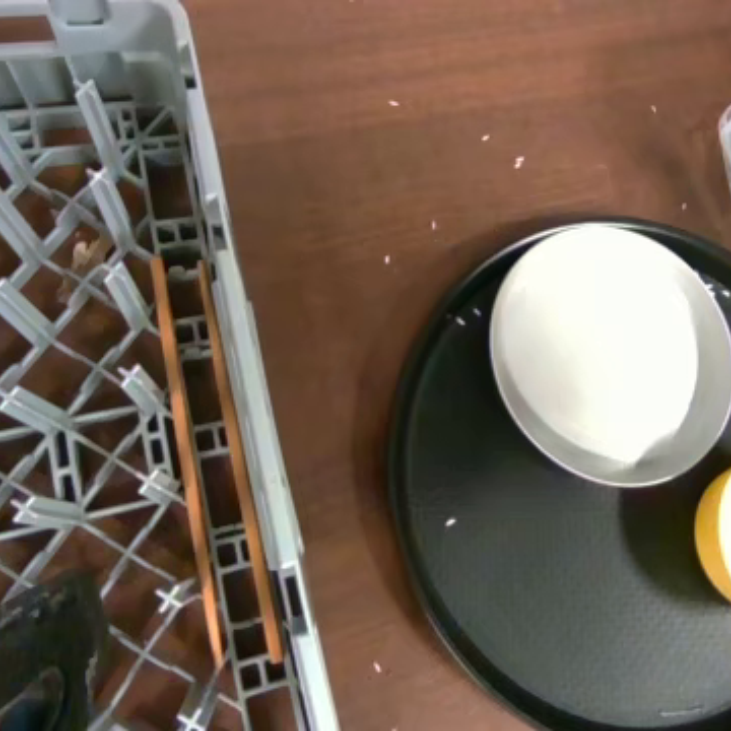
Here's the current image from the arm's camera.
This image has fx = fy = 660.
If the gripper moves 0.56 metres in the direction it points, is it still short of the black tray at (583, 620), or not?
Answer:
No
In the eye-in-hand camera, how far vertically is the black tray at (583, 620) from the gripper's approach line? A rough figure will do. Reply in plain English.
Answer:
I'd say 0.26 metres down.
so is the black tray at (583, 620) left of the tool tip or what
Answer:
No
